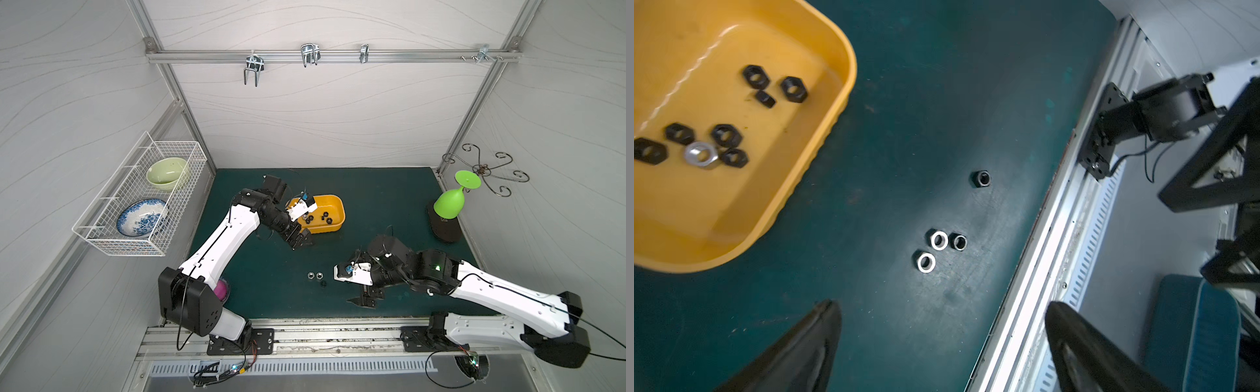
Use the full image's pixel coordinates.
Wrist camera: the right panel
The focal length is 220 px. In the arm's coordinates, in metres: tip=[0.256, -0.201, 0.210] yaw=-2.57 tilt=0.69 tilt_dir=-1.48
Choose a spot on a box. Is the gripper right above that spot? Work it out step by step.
Box: pixel (745, 204)
Spot straight below the gripper: (888, 252)
Offset right in the picture ≈ -0.149 m
Offset up in the picture ≈ 0.054 m
Picture right, in the arm's axes = (cos(yaw), sin(yaw)) = (cos(-2.57), sin(-2.57)) = (-0.841, -0.541)
Picture up, in the arm's axes = (-sin(yaw), cos(yaw)) = (0.541, -0.841)
Move = offset right * picture right + offset up * picture up = -0.149 * (-0.841, -0.541) + 0.054 * (0.541, -0.841) = (0.155, 0.035) m
Target = tip + move = (0.256, -0.201) + (0.155, 0.035) = (0.411, -0.166) m
Distance to move = sqrt(0.155^2 + 0.035^2) = 0.159 m
Lined up (within 0.02 m)? 0.159 >= 0.02, so no
